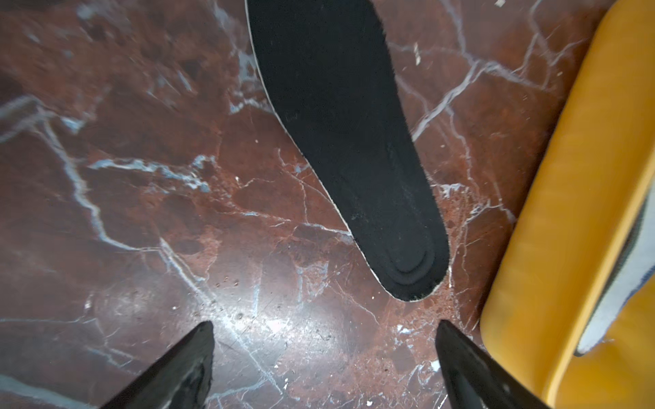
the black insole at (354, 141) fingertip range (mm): 102
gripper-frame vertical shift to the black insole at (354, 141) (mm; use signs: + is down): -55
